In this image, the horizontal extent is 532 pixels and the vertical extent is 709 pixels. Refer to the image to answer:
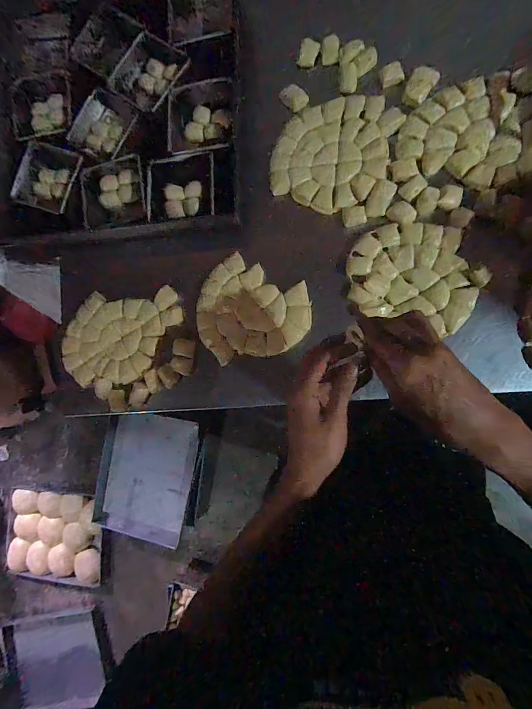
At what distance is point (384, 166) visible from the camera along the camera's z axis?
51.2cm

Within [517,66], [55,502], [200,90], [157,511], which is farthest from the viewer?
[55,502]

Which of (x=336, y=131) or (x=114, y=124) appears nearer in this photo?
(x=336, y=131)

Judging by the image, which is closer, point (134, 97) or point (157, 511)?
point (134, 97)

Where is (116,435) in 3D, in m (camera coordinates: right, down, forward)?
(-0.646, 0.352, 1.422)

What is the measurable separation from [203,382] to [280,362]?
0.458ft

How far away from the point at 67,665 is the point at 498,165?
2313 millimetres

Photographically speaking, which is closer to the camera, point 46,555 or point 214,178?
point 214,178

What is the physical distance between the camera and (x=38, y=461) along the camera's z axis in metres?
1.615

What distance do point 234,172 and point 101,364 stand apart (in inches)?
15.89

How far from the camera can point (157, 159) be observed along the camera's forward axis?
548 millimetres

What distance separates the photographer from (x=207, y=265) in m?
0.555

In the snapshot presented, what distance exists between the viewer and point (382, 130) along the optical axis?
1.682 ft

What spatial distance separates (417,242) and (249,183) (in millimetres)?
286

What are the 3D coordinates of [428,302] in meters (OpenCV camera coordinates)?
(0.244, -0.077, 0.491)

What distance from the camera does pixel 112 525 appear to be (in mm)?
1388

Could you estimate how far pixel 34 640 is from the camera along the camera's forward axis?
1474mm

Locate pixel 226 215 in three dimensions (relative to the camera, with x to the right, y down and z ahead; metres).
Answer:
(-0.067, -0.234, 0.554)

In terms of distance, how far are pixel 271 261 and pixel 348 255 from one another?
0.124 meters

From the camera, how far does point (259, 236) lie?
0.551 meters

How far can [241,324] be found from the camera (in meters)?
0.544

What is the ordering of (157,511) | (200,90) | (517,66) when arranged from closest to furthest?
(517,66) < (200,90) < (157,511)

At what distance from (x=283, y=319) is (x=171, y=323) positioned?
0.643 feet
